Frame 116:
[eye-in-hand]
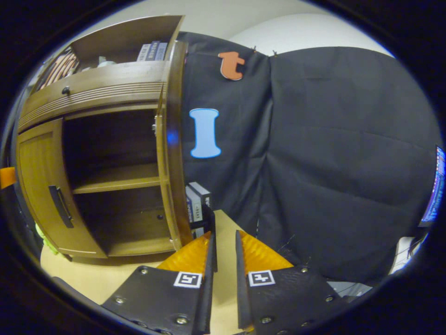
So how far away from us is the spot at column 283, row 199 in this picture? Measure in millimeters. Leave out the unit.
890
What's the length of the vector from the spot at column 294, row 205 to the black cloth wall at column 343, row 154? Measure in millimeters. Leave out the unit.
457
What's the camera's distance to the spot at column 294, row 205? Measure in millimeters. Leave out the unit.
813
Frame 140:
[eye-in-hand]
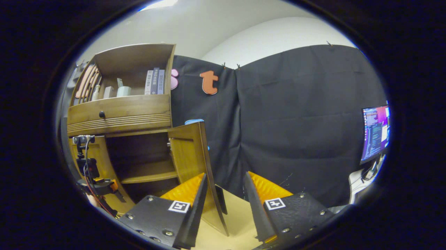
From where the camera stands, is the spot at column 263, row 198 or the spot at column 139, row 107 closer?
spot at column 263, row 198
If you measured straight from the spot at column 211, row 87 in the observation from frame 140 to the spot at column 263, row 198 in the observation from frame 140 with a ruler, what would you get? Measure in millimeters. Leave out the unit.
1163
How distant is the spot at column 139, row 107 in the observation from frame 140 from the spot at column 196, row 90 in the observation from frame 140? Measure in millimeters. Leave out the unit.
740
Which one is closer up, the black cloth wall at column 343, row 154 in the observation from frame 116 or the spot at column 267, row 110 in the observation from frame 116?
black cloth wall at column 343, row 154 in the observation from frame 116
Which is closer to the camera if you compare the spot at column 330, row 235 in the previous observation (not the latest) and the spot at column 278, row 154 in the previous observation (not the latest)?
spot at column 330, row 235 in the previous observation (not the latest)
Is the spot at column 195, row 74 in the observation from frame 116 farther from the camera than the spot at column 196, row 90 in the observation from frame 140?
no
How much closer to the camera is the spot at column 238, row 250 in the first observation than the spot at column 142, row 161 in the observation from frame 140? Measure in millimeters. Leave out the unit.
490
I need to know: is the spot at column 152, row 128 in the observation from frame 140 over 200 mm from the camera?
yes
